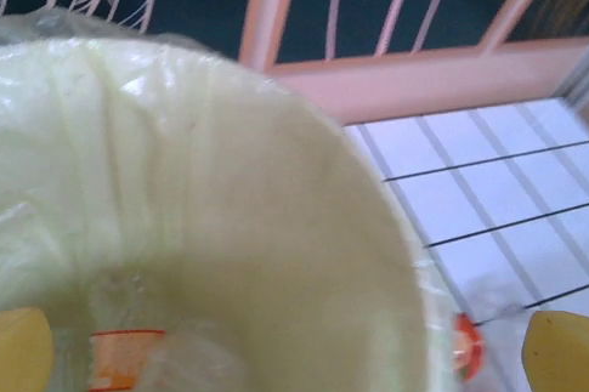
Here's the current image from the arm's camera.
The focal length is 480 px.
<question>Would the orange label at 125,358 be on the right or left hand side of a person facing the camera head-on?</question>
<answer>right</answer>
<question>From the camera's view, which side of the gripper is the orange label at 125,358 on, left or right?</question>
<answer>left</answer>
